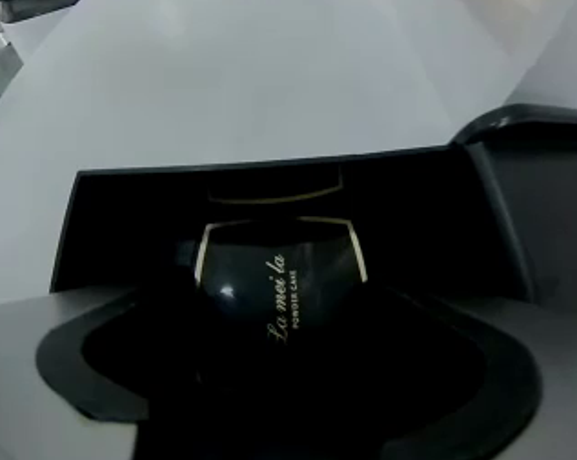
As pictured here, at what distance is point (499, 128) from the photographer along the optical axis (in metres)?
0.07

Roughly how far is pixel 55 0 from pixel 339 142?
943mm

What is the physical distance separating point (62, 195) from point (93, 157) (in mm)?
30

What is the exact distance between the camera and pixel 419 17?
196 millimetres

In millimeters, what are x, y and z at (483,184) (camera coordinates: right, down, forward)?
(59, -10, 73)

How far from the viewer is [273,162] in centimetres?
9.2

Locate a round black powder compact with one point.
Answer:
(272, 286)

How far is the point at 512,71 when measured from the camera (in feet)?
0.56

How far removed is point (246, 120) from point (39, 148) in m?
0.15

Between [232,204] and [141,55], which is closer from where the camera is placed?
[232,204]

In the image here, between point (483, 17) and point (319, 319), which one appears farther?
point (483, 17)

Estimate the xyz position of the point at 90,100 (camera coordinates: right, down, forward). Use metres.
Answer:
(-0.148, -0.085, 0.159)

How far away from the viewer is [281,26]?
0.19 metres

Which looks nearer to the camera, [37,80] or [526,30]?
[37,80]

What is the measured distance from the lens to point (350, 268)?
111 mm

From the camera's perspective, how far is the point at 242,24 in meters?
0.19

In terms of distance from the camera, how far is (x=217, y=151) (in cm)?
14.9

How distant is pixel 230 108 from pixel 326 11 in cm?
14.6

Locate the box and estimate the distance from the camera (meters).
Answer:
(133, 206), 0.102 meters
